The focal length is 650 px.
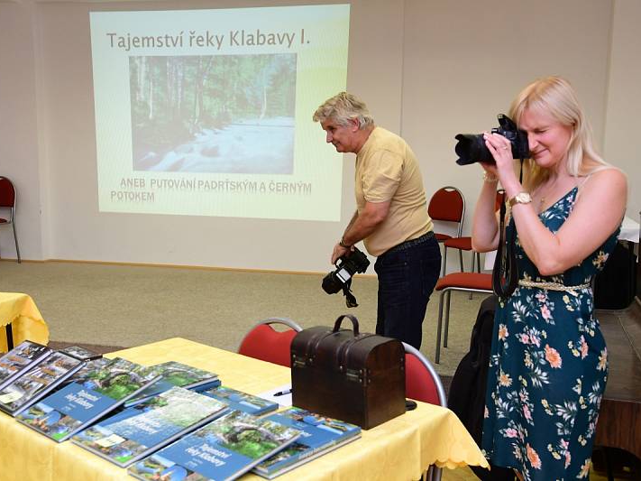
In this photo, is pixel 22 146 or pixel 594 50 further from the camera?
pixel 22 146

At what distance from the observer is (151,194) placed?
6.66 m

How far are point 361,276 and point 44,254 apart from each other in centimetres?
343

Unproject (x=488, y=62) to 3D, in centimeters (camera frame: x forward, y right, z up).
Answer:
(582, 152, 161)

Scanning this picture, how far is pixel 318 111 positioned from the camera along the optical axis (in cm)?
268

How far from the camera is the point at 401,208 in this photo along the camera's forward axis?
2.61 m

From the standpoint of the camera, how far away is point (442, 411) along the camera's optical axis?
1.36m

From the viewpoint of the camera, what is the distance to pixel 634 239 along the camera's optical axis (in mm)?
3513

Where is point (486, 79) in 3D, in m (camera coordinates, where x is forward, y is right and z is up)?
(5.85, 1.51, 1.46)

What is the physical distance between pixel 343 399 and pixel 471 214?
16.7 ft

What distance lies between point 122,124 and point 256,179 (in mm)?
1547

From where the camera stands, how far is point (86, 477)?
1117 millimetres

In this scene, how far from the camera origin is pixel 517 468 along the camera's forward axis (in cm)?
159

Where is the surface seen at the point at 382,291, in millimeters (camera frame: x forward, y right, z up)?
(2632, 254, -210)

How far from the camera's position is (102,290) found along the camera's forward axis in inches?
223

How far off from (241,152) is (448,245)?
2293mm

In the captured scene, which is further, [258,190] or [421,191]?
[258,190]

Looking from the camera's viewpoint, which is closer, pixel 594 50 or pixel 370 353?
pixel 370 353

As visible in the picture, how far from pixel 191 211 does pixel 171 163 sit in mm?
521

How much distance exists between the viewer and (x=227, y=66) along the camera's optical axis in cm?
631

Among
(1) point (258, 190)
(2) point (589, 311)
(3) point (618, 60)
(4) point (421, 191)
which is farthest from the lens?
(1) point (258, 190)

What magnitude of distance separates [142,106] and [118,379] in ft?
18.4

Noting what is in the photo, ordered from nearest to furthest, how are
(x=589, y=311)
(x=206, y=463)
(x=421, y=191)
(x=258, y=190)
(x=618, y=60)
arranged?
(x=206, y=463)
(x=589, y=311)
(x=421, y=191)
(x=618, y=60)
(x=258, y=190)
